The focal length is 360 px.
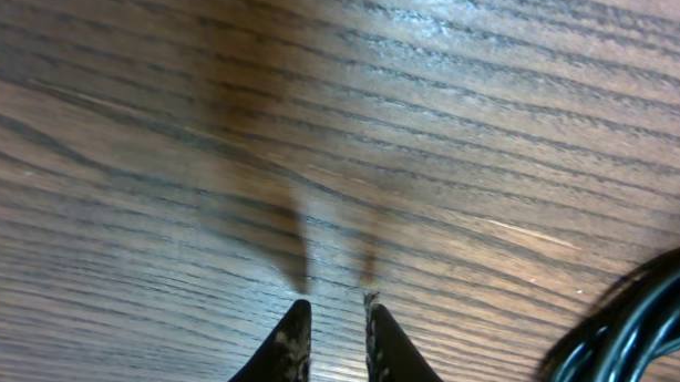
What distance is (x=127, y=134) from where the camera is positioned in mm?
78

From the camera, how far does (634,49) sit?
8.0cm

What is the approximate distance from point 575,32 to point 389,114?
4.4cm

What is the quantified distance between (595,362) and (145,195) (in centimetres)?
15.2

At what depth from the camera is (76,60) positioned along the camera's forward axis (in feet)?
0.231

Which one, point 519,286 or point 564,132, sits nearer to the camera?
point 564,132

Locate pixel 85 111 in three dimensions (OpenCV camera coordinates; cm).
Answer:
(-5.3, -1.7, 7.5)

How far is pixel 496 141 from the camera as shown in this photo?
0.285 feet

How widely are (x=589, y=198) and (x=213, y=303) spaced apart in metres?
0.109

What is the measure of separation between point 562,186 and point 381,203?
0.162 feet

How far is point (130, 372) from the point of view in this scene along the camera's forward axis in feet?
0.367

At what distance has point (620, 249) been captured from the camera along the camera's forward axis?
0.108m

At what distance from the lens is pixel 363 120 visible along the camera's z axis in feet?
0.266

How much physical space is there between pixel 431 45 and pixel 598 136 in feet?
0.168

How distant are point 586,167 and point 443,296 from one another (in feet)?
0.175

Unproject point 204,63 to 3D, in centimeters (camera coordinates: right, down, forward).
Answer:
(-2.7, -2.6, 7.3)

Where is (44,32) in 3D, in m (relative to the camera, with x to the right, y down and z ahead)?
(-0.056, -0.030, 0.068)

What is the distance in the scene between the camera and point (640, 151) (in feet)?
0.304

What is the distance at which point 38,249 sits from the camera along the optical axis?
0.089m

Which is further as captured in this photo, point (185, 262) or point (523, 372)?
point (523, 372)

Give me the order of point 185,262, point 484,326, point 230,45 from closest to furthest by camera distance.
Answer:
point 230,45 → point 185,262 → point 484,326

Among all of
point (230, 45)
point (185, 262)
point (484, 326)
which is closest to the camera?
point (230, 45)

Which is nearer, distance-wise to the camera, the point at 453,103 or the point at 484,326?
the point at 453,103
